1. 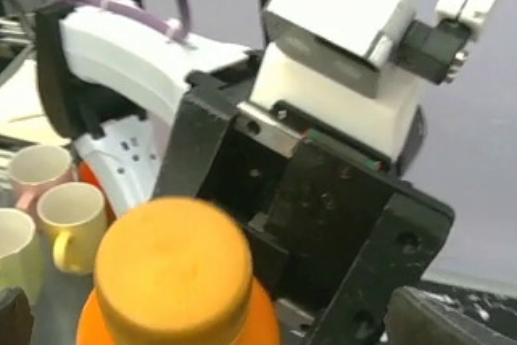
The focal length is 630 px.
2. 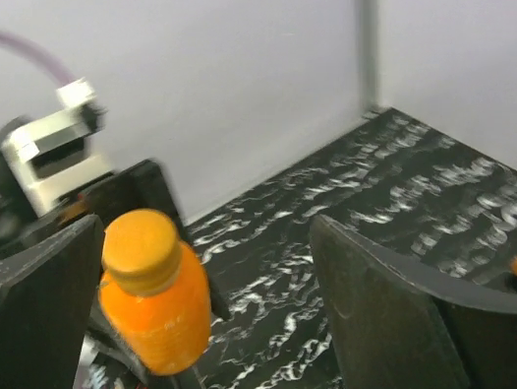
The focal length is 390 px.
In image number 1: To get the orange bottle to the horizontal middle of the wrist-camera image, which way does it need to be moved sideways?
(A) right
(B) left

A

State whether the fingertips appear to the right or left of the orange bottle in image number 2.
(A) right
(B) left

A

